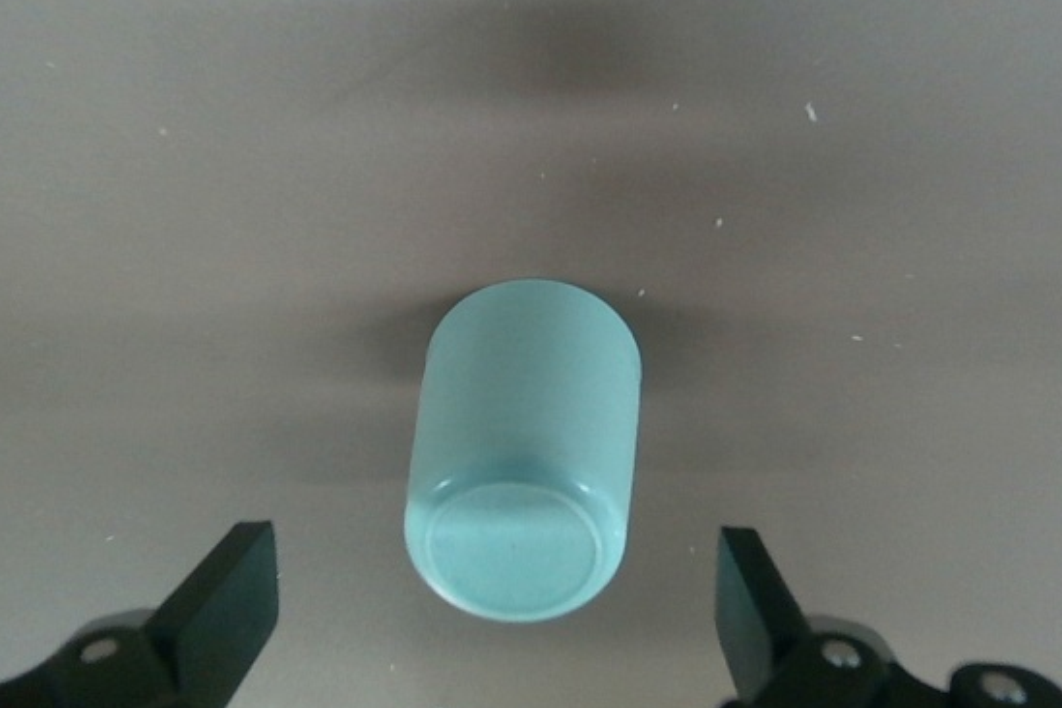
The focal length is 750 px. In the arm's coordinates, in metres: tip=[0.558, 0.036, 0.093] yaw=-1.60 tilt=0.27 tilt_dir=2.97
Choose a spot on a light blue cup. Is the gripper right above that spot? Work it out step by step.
Light blue cup: pixel (531, 389)
Where the gripper would land: (509, 508)
Gap right in the picture ≈ 0.003 m
Gap up in the picture ≈ 0.011 m
Picture right, in the arm's axes = (cos(yaw), sin(yaw)) = (cos(-1.60), sin(-1.60)) = (-0.029, -1.000)
Picture up, in the arm's axes = (-sin(yaw), cos(yaw)) = (1.000, -0.029)
Move = gap right × picture right + gap up × picture up = 0.003 × (-0.029, -1.000) + 0.011 × (1.000, -0.029) = (0.011, -0.003) m
Goal = tip + move = (0.558, 0.036) + (0.011, -0.003) = (0.569, 0.033) m
Distance to move = √(0.011² + (-0.003)²) = 0.011 m
Lined up (within 0.02 m)? 0.011 < 0.02, so yes
